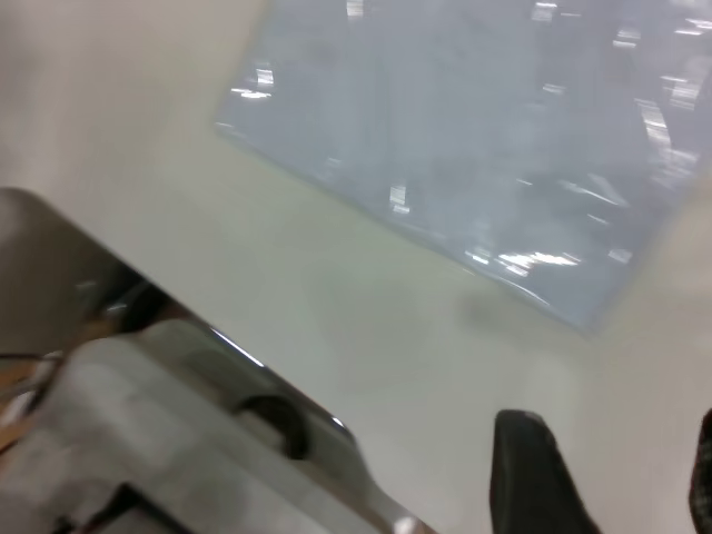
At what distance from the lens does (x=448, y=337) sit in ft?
1.59

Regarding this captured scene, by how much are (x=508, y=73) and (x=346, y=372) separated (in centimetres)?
23.9

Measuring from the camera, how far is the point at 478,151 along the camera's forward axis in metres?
0.46

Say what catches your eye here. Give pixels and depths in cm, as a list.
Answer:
- bag [467, 134]: 46.2 cm

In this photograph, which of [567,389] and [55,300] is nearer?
[567,389]

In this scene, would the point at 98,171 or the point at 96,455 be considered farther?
the point at 96,455

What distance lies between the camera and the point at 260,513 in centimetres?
77.7

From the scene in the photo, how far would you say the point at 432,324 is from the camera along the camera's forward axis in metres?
0.49

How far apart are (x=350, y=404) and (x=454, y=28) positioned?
0.907 ft

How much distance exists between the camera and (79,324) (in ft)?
4.34

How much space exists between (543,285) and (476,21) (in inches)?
7.15

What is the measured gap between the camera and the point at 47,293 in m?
1.12

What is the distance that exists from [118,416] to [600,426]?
59.1cm

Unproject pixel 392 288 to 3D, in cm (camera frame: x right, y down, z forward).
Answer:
(3.1, 1.2, 49.0)

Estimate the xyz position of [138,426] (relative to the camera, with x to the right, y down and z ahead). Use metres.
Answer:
(-0.258, 0.188, 0.831)

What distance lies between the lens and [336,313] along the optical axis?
0.50m

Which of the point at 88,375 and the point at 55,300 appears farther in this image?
the point at 55,300

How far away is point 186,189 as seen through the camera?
20.58 inches
